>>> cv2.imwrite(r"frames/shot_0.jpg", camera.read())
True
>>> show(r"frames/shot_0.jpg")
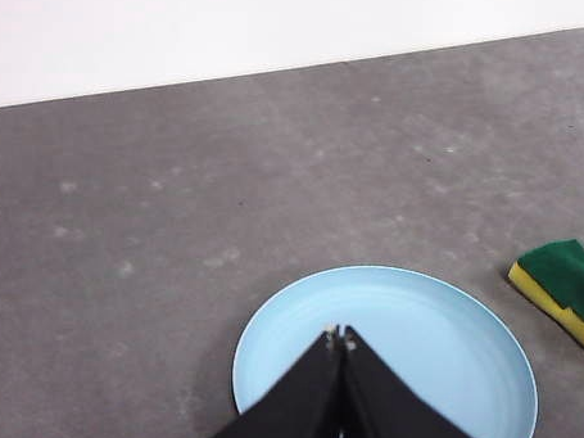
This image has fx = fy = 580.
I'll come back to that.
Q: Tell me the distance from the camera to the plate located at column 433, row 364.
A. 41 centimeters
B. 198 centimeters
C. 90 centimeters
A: A. 41 centimeters
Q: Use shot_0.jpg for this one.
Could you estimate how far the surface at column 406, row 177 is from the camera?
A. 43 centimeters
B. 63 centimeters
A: B. 63 centimeters
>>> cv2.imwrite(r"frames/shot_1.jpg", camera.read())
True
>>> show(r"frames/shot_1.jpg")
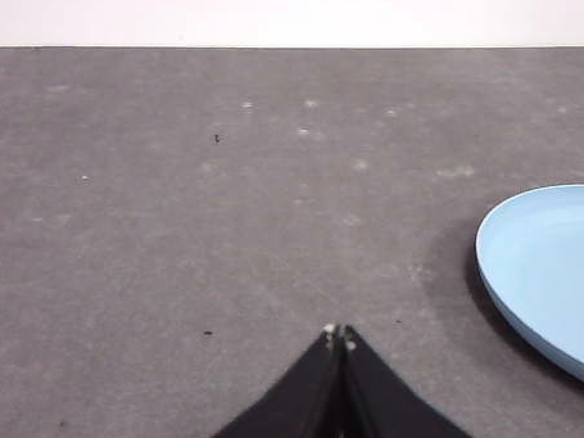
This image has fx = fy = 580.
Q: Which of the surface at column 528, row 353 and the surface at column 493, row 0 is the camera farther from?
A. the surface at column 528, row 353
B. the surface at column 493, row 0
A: B. the surface at column 493, row 0
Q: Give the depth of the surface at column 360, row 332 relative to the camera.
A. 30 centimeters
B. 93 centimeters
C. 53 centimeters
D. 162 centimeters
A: A. 30 centimeters
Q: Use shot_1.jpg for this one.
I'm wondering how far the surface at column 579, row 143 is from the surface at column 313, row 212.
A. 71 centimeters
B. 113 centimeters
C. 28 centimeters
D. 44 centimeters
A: C. 28 centimeters
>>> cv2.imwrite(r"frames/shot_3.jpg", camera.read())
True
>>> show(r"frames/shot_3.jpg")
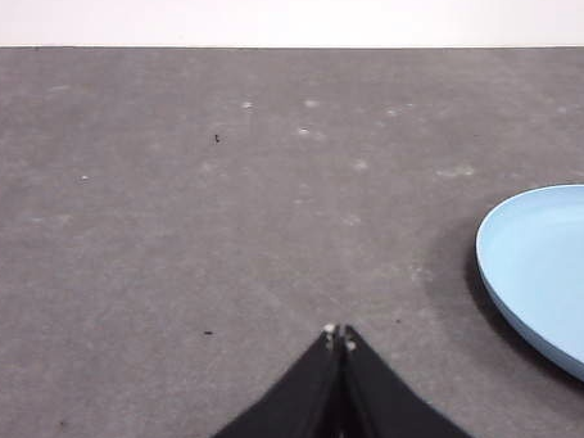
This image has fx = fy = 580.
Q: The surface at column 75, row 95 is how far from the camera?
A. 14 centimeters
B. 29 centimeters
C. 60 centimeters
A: C. 60 centimeters
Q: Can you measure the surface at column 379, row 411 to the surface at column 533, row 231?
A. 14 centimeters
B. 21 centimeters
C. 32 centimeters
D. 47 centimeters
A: C. 32 centimeters
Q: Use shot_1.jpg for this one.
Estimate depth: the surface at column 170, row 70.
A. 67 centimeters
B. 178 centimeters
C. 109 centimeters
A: A. 67 centimeters
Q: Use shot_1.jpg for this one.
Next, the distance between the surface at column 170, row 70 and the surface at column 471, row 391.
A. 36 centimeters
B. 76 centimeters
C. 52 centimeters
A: C. 52 centimeters
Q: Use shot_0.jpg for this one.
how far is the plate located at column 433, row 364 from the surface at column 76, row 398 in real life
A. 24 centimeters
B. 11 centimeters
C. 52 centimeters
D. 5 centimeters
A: A. 24 centimeters
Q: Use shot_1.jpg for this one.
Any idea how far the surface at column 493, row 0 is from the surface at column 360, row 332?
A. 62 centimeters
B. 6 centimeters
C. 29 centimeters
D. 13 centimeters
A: A. 62 centimeters
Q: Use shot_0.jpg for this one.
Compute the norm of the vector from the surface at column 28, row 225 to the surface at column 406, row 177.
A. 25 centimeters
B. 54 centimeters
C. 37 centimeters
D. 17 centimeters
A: C. 37 centimeters
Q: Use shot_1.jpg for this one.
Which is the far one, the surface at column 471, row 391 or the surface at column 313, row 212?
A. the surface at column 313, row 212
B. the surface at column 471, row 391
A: A. the surface at column 313, row 212
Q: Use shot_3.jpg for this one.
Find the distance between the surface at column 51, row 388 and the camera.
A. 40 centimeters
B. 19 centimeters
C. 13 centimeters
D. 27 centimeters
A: D. 27 centimeters
